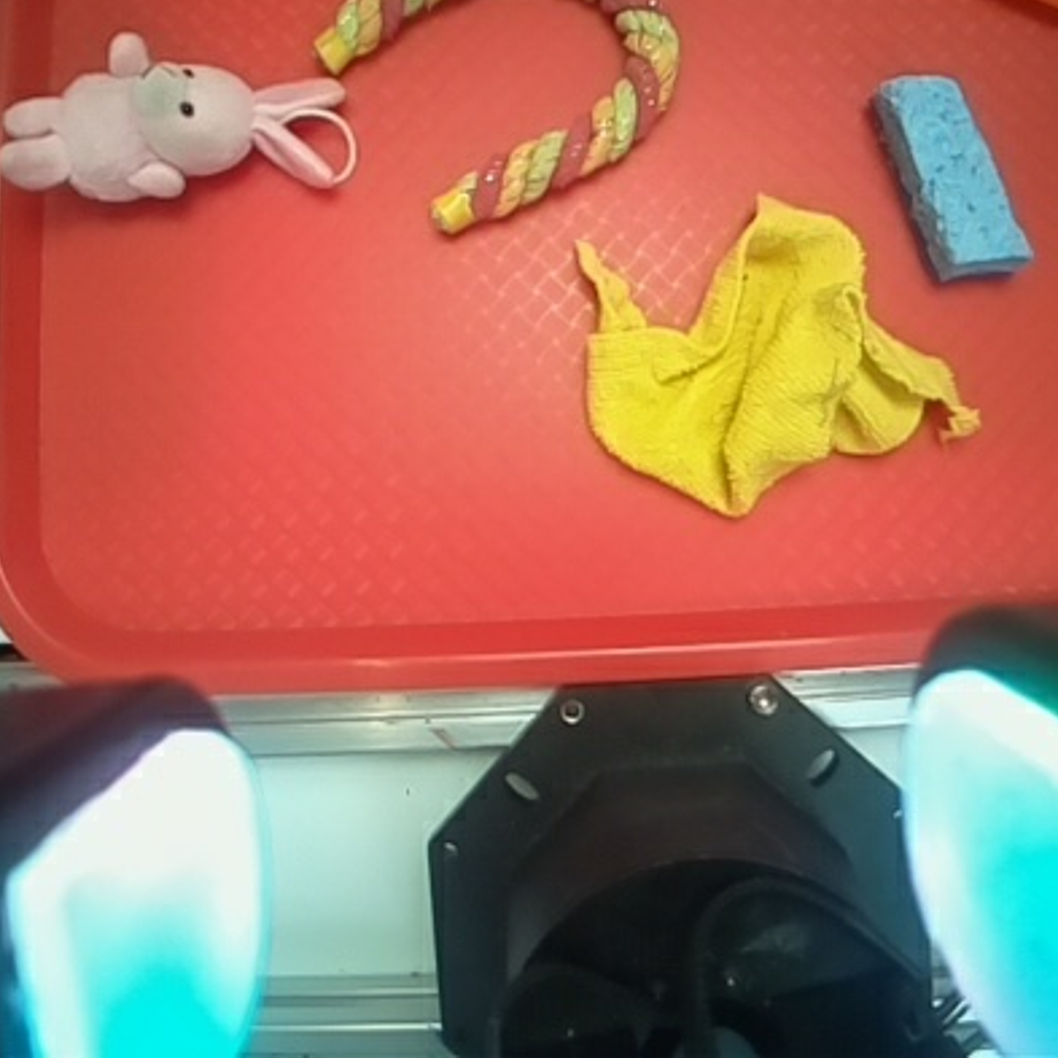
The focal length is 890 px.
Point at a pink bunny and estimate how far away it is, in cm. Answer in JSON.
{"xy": [133, 130], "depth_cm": 27.1}
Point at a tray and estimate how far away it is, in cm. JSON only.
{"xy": [281, 450], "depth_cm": 28.6}
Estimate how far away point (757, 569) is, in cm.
28.6
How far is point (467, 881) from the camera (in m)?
0.256
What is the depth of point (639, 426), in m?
0.283
